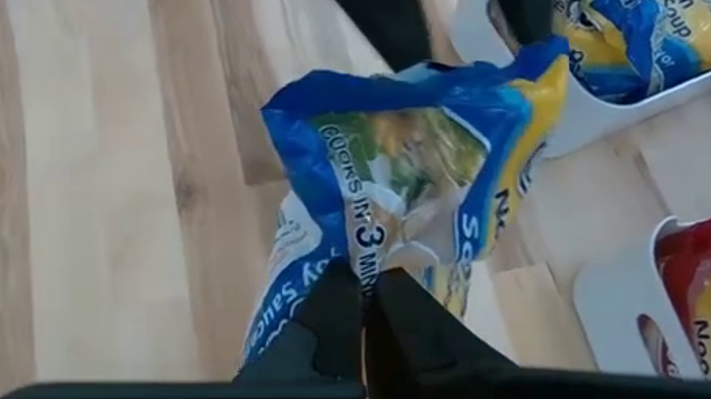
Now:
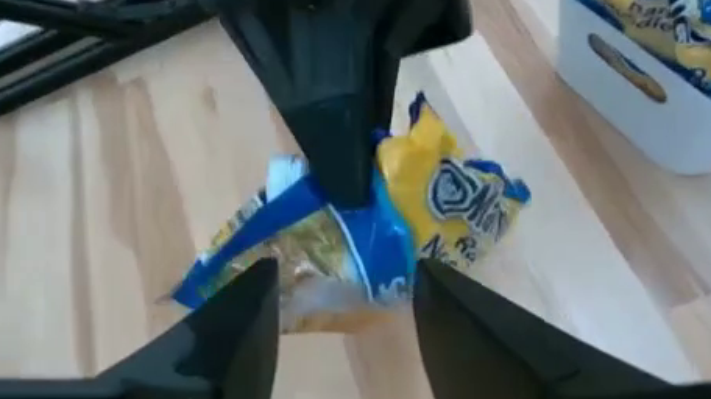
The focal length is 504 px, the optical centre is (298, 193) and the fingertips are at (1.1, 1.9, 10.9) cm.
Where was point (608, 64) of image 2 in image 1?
[498, 32]
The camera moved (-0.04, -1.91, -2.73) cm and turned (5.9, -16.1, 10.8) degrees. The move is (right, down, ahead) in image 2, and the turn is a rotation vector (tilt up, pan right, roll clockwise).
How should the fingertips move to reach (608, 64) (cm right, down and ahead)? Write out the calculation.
Match in image 1: (498, 32)
Lens distortion: small
With the camera's turn undone = (498, 32) rotated by (-5.9, 16.1, -10.8) degrees = (640, 14)
Disparity in y = 14 − 64 = -50 px
Pixels from centre = 14 − 193 = -179 px
Depth = (focal length × move down − pixels from centre × move ahead) / disparity = (504 × (-1.91) − (-179) × (-2.73)) / (-50) = (-962.64 − 488.67) / (-50) = -1451.31 / (-50) = 29.0 cm
Right of the camera ≈ 18.1 cm
Down from the camera ≈ -7.5 cm
From the fingertips = (right, down, depth) − fingertips = (18.1, -7.5, 29.0) − (1.1, 1.9, 10.9) = (17.0, -9.4, 18.1) cm
Would closing now pinch that exact spot? no
